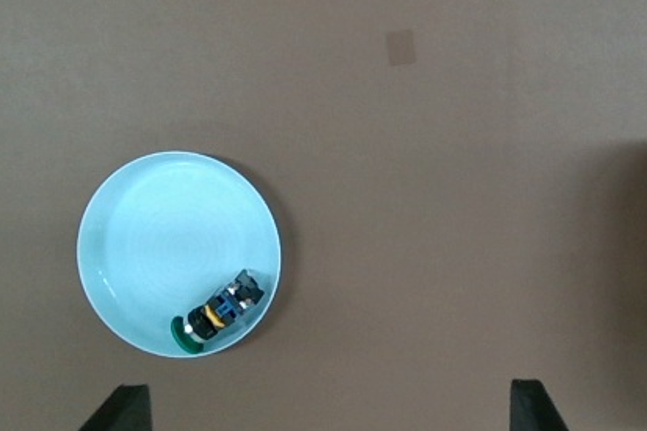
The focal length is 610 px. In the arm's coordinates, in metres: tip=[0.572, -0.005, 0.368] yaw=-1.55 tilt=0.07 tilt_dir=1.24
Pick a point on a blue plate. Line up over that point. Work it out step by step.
Blue plate: at (157, 243)
Going straight down, the gripper lands at: (391, 206)
Offset right in the image ~ -0.213 m
Offset up in the image ~ -0.031 m
Image right, in the arm's axes = (cos(yaw), sin(yaw)) = (cos(-1.55), sin(-1.55)) = (0.021, -1.000)
Image up, in the arm's axes = (-sin(yaw), cos(yaw)) = (1.000, 0.021)
Move = offset right * image right + offset up * image up = -0.213 * (0.021, -1.000) + (-0.031) * (1.000, 0.021) = (-0.035, 0.212) m
Goal = tip + move = (0.572, -0.005) + (-0.035, 0.212) = (0.537, 0.207) m
Length of the move = sqrt((-0.035)**2 + 0.212**2) = 0.215 m
Lined up to begin with (within 0.02 m)? 0.215 >= 0.02, so no
